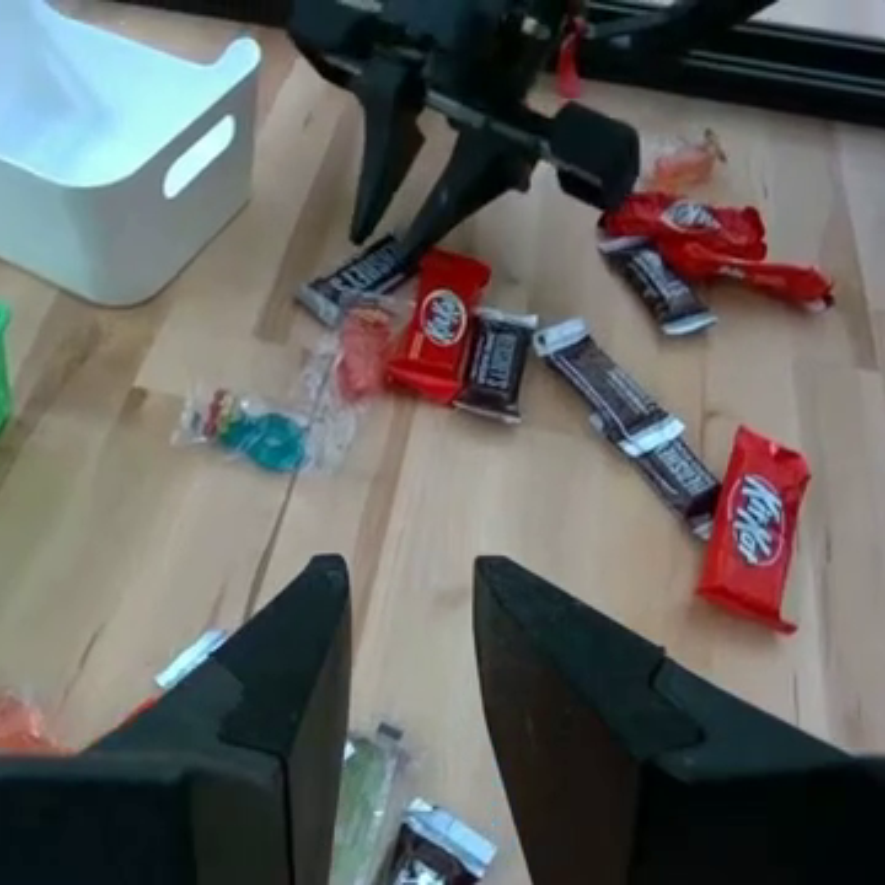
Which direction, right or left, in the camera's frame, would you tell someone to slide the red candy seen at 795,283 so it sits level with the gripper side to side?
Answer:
Left.
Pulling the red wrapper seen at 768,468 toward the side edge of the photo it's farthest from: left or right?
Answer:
Left.
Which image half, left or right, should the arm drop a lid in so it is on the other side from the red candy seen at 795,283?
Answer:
Left.
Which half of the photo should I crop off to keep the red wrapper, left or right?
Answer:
Left.
